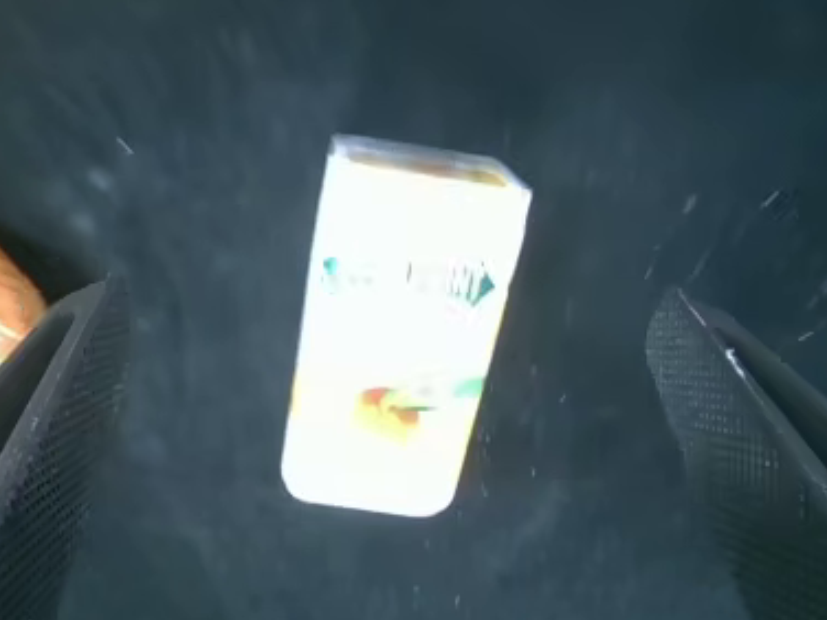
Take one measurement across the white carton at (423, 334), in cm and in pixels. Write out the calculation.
Real size ~ 3.9 cm
Edges: (304, 314), (495, 346)
Apparent size = sqrt((495 - 304)**2 + (346 - 314)**2) = 194 px
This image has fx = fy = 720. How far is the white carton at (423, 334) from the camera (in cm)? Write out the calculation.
Depth = focal length * real size / apparent size = 720 * 3.9 / 194 = 14.5 cm
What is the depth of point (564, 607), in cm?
22.5
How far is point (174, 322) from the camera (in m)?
0.190
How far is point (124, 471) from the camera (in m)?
0.207
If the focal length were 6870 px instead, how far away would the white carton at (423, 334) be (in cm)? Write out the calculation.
Depth = focal length * real size / apparent size = 6870 * 3.9 / 194 = 138.1 cm
